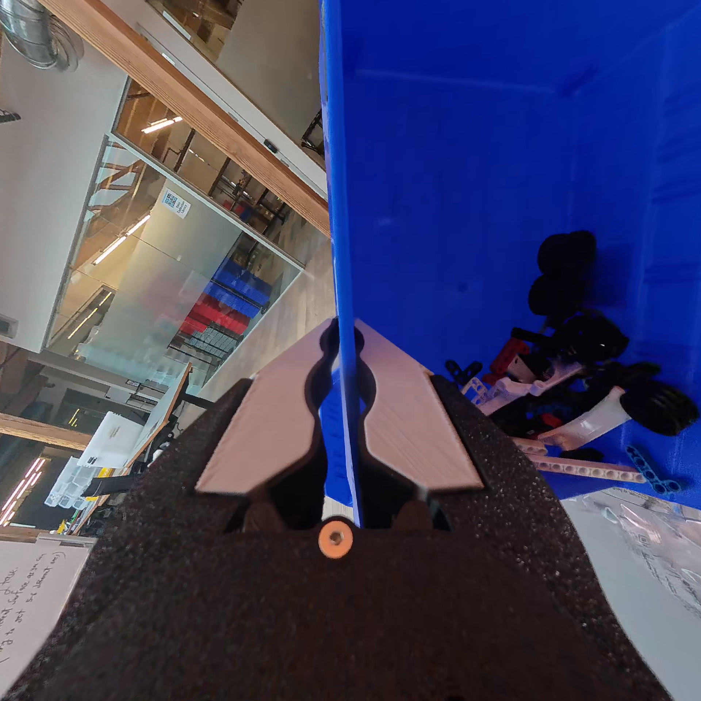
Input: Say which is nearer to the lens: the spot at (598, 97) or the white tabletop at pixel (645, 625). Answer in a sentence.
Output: Depth-wise, of the spot at (598, 97) and the white tabletop at pixel (645, 625), the nearer is the spot at (598, 97).
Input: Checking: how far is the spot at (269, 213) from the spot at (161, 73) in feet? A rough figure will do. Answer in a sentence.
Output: The direct distance between the spot at (269, 213) and the spot at (161, 73) works out to 10 feet.
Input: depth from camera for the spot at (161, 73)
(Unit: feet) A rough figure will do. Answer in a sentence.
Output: Along the camera's viewing axis, the spot at (161, 73) is 6 feet out.
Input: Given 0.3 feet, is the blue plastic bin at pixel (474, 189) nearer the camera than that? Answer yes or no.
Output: No
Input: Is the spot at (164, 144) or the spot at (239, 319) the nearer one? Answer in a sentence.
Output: Between the spot at (164, 144) and the spot at (239, 319), the one more in the foreground is the spot at (164, 144).
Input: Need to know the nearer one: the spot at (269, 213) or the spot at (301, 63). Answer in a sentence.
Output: Between the spot at (269, 213) and the spot at (301, 63), the one closer to the camera is the spot at (301, 63).
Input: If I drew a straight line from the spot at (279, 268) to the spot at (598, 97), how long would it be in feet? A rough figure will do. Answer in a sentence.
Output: The distance of the spot at (279, 268) from the spot at (598, 97) is about 15 feet.
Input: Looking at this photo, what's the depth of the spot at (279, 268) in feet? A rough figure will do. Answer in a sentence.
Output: The spot at (279, 268) sits 15 feet from the camera.
